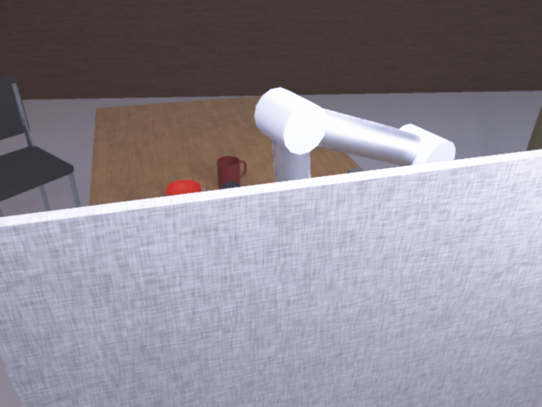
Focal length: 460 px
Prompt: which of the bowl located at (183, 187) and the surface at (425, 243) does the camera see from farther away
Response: bowl located at (183, 187)

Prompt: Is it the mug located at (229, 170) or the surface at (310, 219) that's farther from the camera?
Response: mug located at (229, 170)

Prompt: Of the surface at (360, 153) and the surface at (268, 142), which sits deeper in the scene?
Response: surface at (268, 142)

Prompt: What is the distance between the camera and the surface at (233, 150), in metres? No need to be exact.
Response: 1.9

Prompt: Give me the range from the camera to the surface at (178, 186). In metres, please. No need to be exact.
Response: 1.6

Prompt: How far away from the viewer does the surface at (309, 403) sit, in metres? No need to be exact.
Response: 0.8

